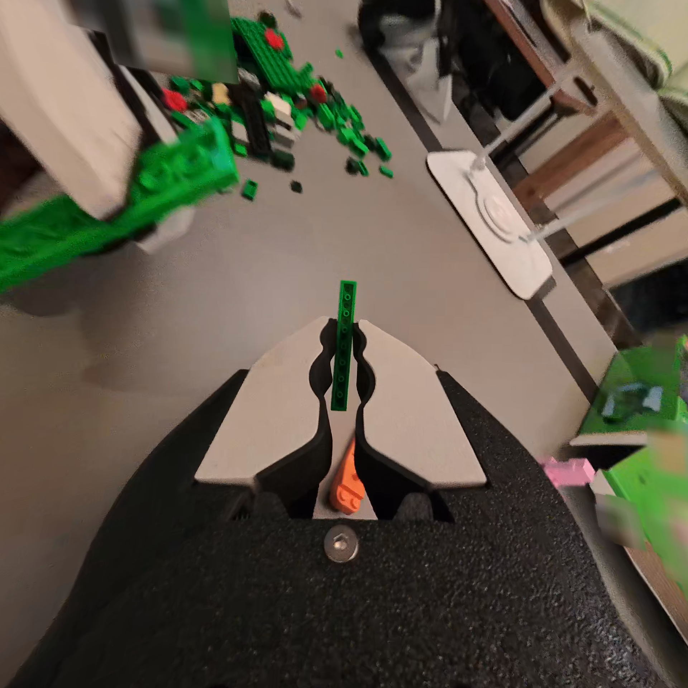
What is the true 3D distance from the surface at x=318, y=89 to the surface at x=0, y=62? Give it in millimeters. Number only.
304

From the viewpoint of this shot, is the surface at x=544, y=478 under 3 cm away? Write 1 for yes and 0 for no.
0

